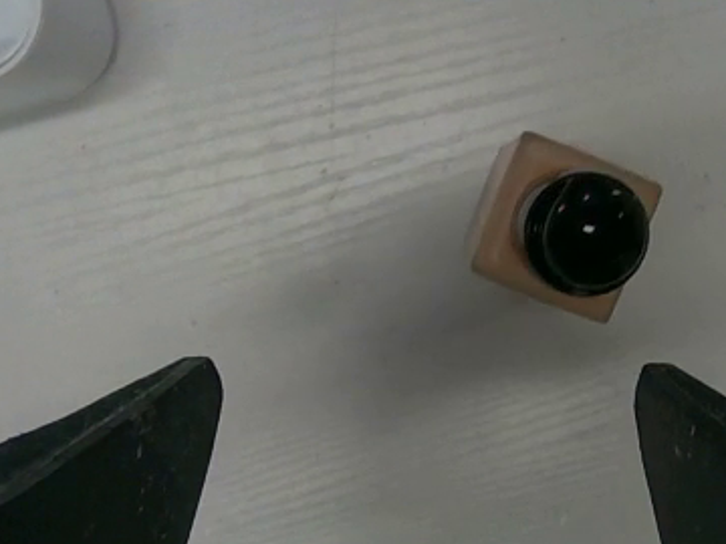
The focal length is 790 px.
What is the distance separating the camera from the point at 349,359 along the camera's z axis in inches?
8.94

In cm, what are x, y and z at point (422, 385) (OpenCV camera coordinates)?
(1.7, 3.3, 22.6)

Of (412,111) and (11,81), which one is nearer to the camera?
(11,81)

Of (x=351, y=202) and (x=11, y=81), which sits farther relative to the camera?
(x=351, y=202)

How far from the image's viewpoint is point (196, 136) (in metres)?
0.224

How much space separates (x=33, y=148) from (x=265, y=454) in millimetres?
107

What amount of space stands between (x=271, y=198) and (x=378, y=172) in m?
0.031

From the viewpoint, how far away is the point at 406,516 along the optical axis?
23.0 cm

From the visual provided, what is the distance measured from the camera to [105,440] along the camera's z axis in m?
0.109

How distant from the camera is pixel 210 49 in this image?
221 millimetres

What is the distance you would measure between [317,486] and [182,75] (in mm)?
122

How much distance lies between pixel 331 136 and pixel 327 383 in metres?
0.070

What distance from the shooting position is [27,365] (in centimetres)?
23.6

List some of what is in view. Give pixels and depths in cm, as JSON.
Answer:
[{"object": "white tray", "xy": [63, 57], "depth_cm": 20.0}, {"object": "tan bottle", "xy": [563, 224], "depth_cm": 13.1}]

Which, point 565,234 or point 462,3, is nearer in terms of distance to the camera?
point 565,234

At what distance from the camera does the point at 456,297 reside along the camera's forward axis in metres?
0.222

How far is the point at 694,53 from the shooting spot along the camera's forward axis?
8.24 inches

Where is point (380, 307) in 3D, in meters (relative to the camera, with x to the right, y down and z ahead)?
(0.005, 0.010, 0.225)
